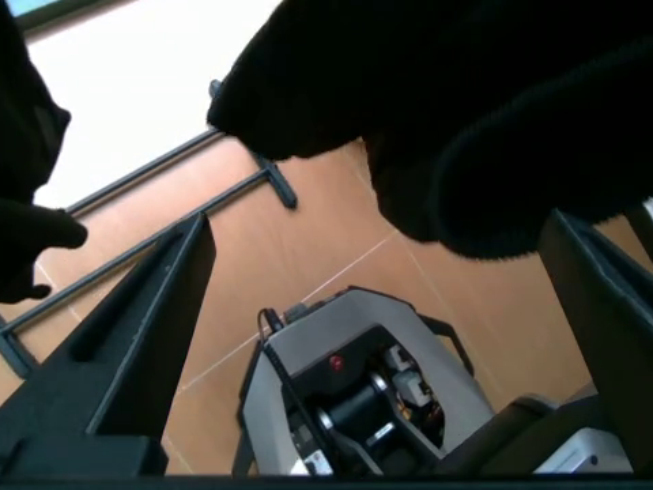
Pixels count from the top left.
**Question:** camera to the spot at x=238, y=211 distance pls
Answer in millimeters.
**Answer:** 1210 mm.

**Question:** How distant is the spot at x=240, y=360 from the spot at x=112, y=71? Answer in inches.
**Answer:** 32.1 in.

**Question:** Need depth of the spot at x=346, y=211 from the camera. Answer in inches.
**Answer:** 51.0 in.

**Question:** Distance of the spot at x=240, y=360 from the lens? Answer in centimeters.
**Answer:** 118.6 cm.

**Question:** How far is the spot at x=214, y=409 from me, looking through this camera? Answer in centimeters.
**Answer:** 116.2 cm.

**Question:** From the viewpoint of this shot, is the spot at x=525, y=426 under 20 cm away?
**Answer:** No.

